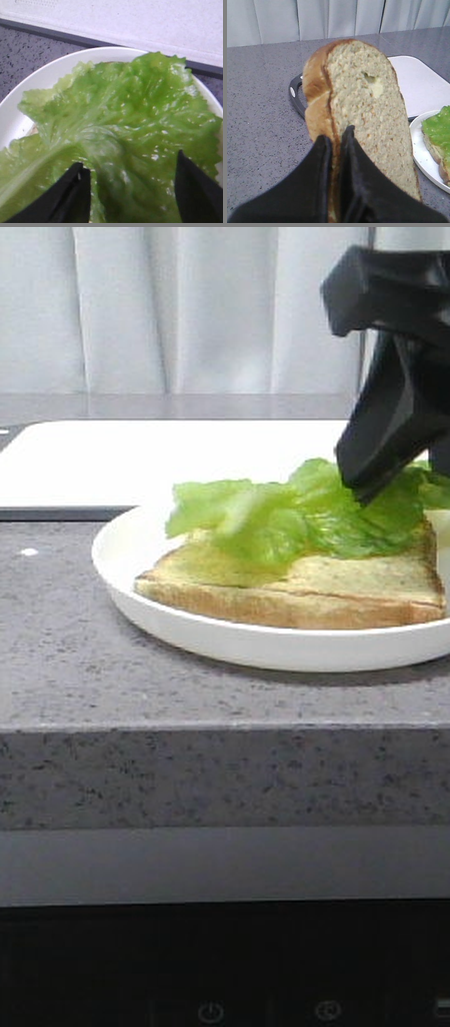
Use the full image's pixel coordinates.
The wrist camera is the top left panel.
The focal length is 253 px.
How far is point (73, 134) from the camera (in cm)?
15.2
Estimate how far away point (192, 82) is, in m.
0.157
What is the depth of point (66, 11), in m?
0.243
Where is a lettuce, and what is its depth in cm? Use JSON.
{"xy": [128, 106], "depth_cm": 15.3}
